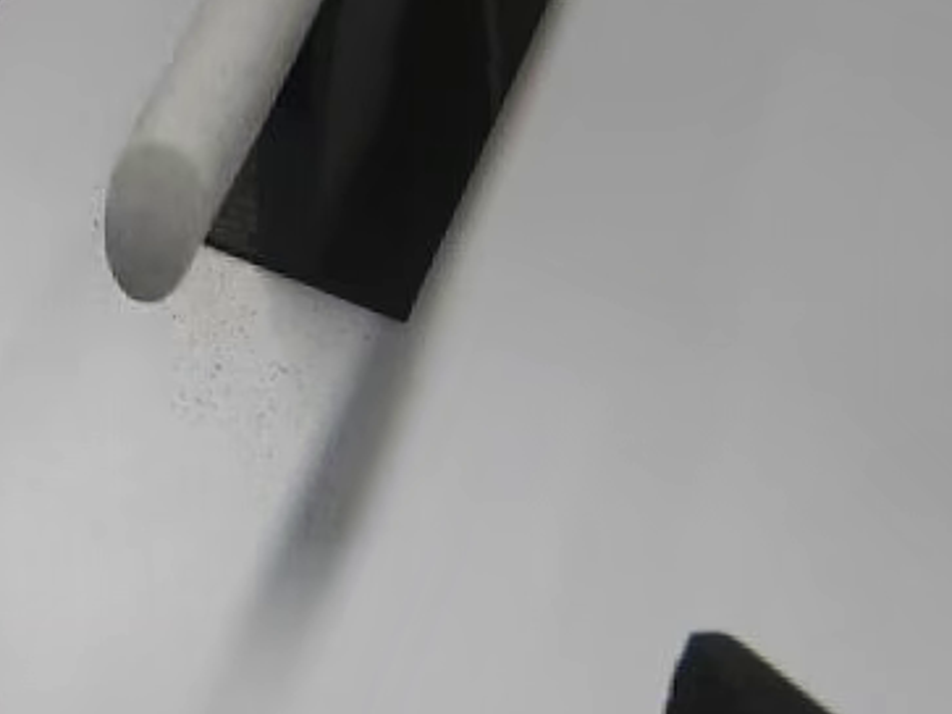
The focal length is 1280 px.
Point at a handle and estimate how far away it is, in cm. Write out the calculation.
Pixel: (224, 80)
Edges: (174, 57), (269, 107)
Size in the image = √((269 - 174)² + (107 - 57)²) = 107 px
True size ≈ 2.1 cm
Depth = focal length · true size / size in the image = 1280 · 2.1 / 107 = 25.1 cm
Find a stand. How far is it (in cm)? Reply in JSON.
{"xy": [394, 132], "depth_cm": 39.1}
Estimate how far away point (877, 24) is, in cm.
43.1
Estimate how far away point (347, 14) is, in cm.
28.3
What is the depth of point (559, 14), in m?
0.425
